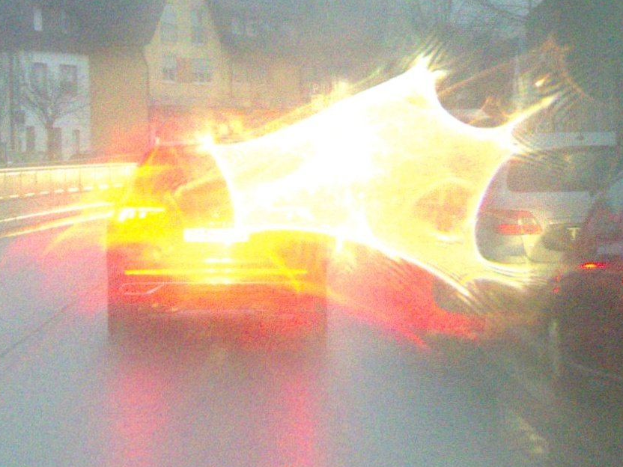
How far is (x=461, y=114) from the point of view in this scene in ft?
146

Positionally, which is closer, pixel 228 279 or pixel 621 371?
pixel 621 371

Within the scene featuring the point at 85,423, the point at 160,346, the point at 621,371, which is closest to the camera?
the point at 621,371

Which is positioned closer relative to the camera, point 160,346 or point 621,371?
point 621,371

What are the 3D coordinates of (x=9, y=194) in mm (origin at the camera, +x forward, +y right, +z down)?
(49762, -5879, -764)

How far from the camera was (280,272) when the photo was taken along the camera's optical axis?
19973 millimetres

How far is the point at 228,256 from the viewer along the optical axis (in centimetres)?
2002

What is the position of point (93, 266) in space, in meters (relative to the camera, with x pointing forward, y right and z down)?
(19.97, -1.70, 0.26)

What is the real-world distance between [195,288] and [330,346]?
1.14m

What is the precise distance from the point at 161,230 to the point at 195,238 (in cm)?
28

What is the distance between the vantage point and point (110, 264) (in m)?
19.9

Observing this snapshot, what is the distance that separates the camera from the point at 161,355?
1995 centimetres

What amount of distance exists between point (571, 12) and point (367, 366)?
3411mm

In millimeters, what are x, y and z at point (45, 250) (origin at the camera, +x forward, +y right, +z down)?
(20113, -2093, 134)

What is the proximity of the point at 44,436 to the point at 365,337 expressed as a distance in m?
6.20

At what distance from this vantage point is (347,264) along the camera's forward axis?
2003 centimetres

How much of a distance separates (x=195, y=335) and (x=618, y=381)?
7.49 metres

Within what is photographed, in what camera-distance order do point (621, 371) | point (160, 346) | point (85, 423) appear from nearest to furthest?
point (621, 371) → point (85, 423) → point (160, 346)

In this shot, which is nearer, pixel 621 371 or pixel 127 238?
pixel 621 371

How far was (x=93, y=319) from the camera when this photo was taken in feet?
65.4

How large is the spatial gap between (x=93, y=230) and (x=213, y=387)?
1.53 meters

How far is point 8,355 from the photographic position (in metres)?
19.0

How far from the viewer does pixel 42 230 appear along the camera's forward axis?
19.8m
